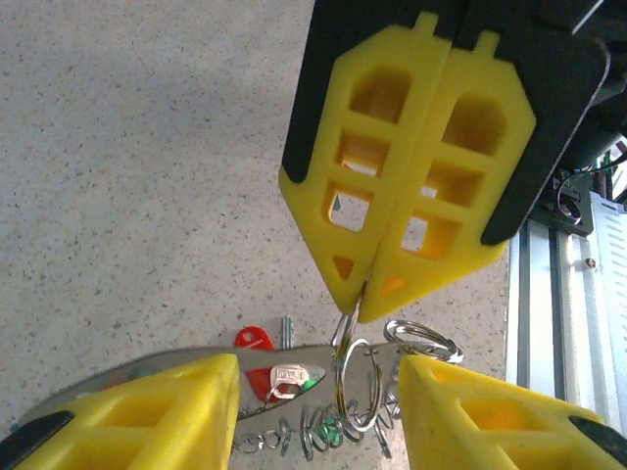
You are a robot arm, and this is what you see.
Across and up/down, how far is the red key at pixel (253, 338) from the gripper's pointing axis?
Left: 42 millimeters, down: 98 millimeters.
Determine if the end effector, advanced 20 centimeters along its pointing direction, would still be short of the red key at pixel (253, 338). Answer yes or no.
No.
